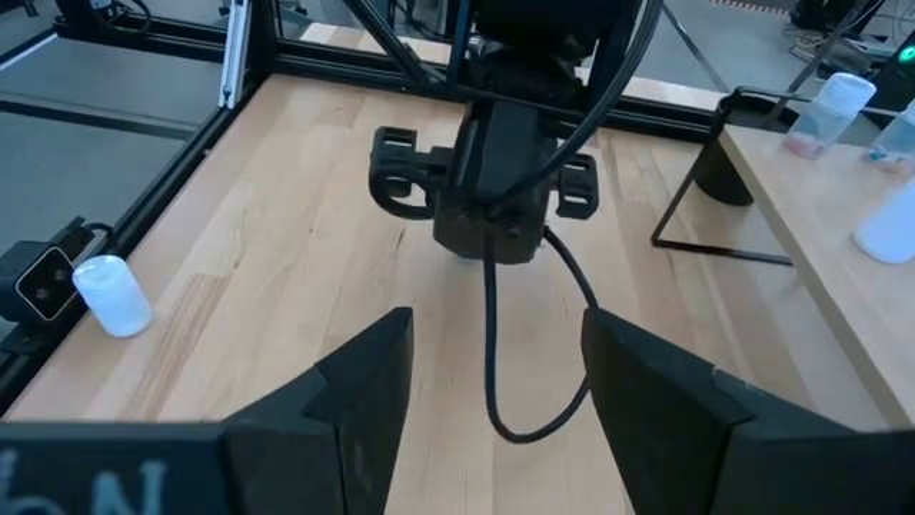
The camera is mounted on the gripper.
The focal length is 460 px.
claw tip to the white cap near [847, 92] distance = 41.9cm
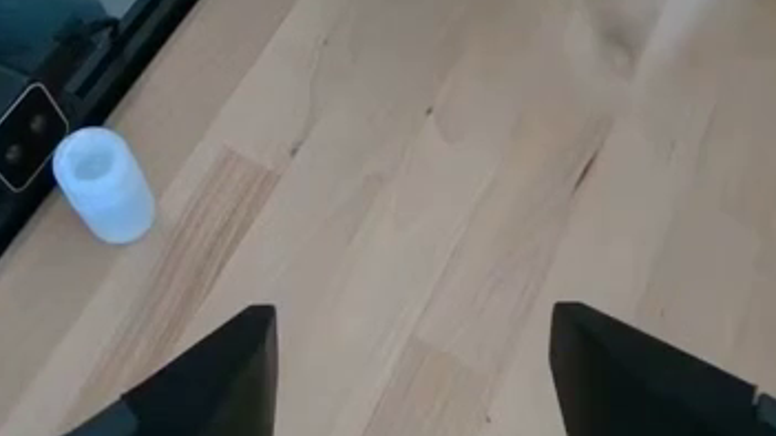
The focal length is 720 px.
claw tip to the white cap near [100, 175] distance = 23.9cm
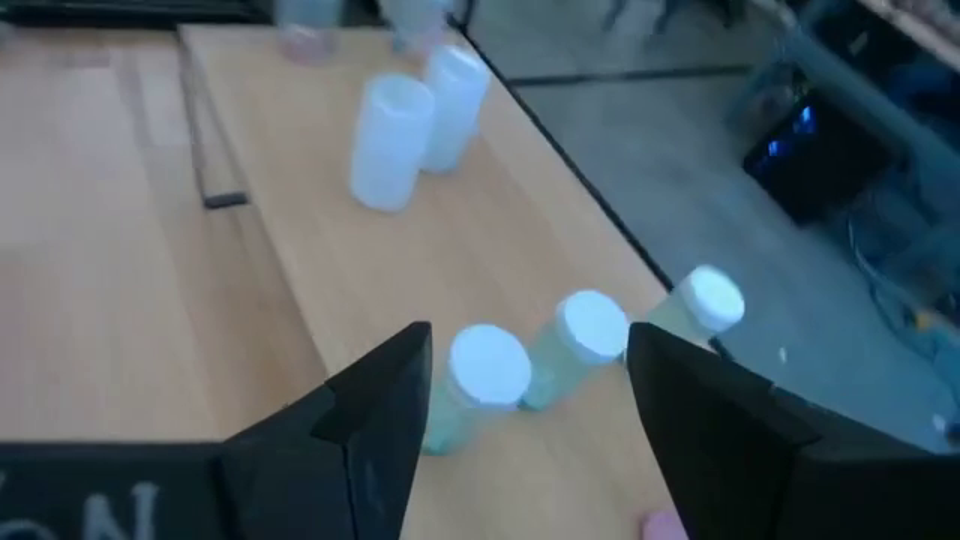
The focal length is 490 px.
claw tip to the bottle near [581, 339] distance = 6.3cm
